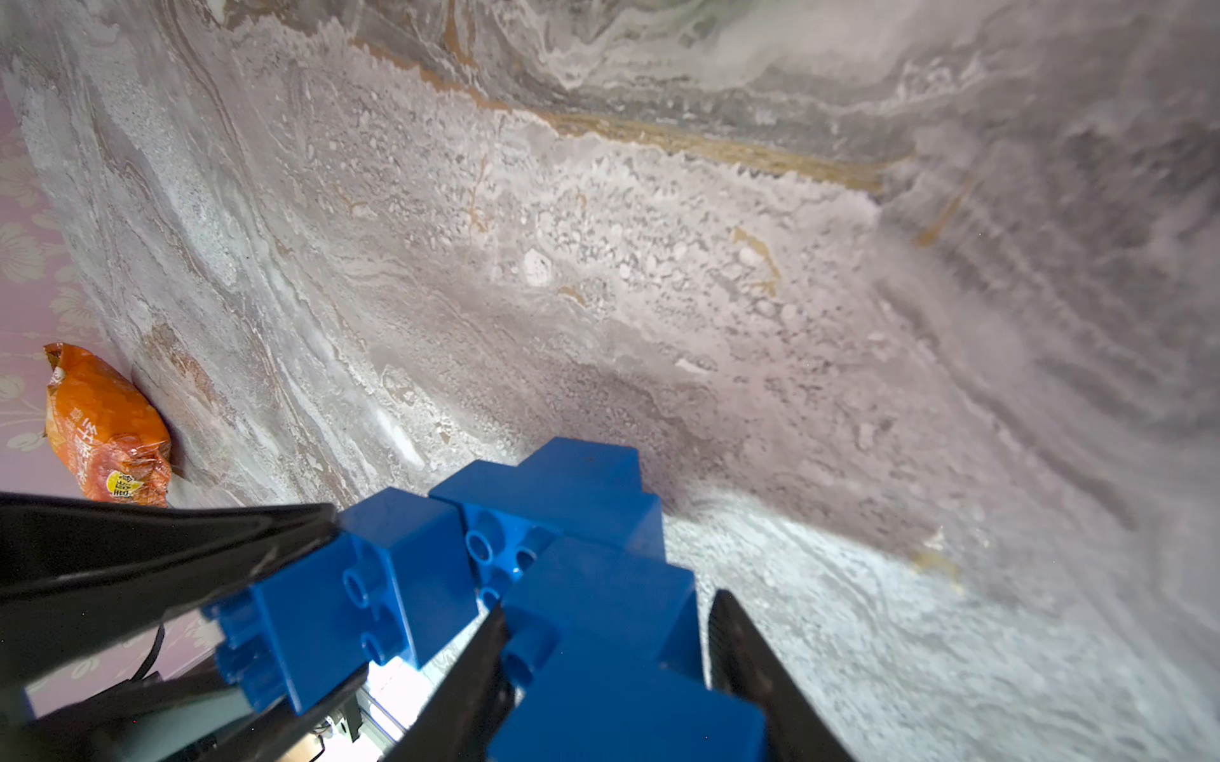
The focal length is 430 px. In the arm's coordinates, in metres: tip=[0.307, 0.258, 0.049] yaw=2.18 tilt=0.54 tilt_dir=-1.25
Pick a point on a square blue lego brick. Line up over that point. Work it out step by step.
Square blue lego brick: pixel (408, 580)
Spot straight below the gripper: (678, 517)
Error right in the picture ≈ -0.043 m
Error up in the picture ≈ 0.005 m (measured in the arm's xy plane; from this camera angle, the point appears below the landing spot)
Picture right, in the arm's axes = (cos(yaw), sin(yaw)) = (cos(2.18), sin(2.18)) = (-0.572, 0.820)
Picture up, in the arm's axes = (-sin(yaw), cos(yaw)) = (-0.820, -0.572)
Move = error right × picture right + error up × picture up = -0.043 × (-0.572, 0.820) + 0.005 × (-0.820, -0.572) = (0.020, -0.038) m
New position = tip + move = (0.307, 0.258) + (0.020, -0.038) = (0.327, 0.220) m
Length of the move = √(0.020² + (-0.038)²) = 0.043 m
Lined up before moving (within 0.02 m)? 0.043 ≥ 0.02, so no
